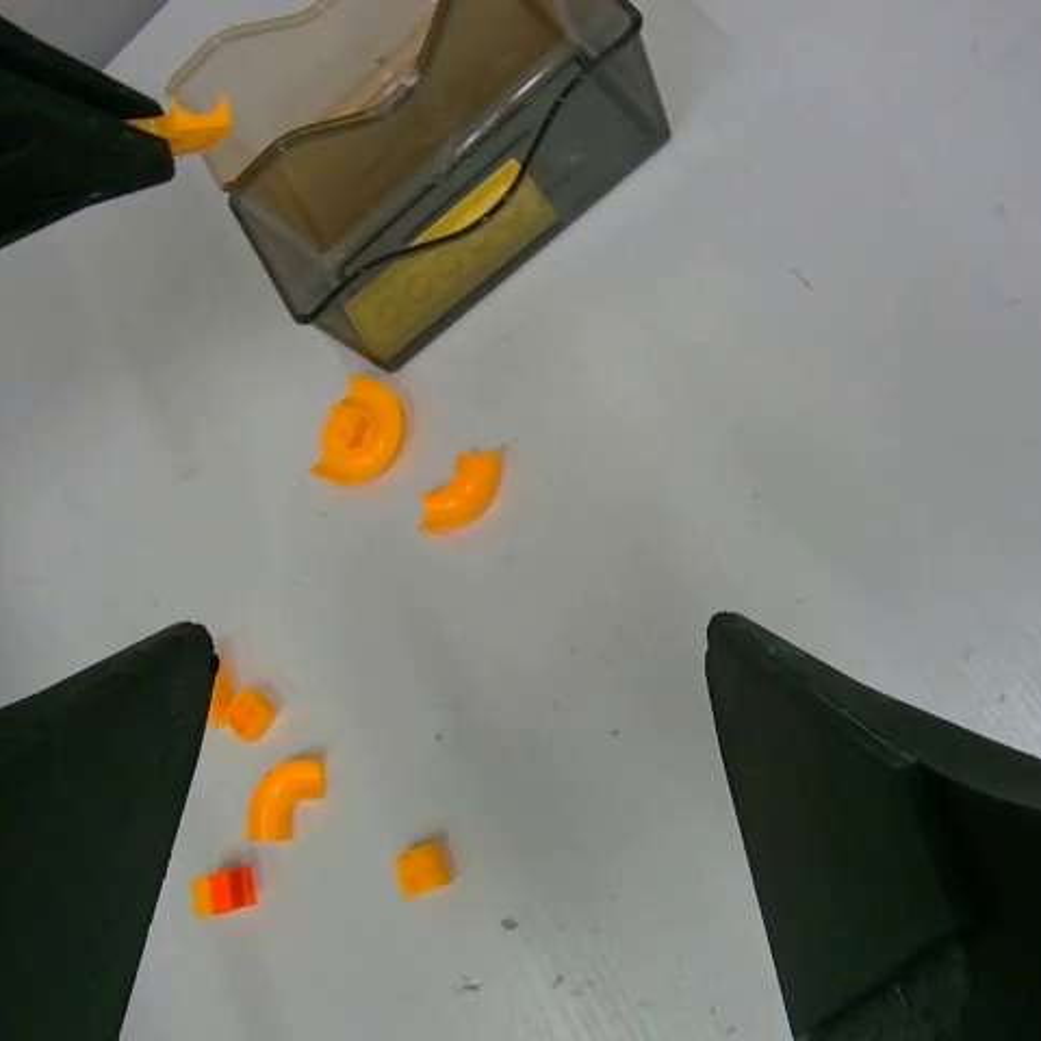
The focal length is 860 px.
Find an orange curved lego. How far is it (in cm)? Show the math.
Location: (293, 781)
Edges: (253, 840), (314, 759)
Span in the image = √((314 - 253)² + (840 - 759)²) = 101 px
Actual span ≈ 4.2 cm
Depth = focal length · actual span / span in the image = 860 · 4.2 / 101 = 35.8 cm
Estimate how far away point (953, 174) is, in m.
0.293
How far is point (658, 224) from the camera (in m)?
0.337
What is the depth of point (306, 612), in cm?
36.8
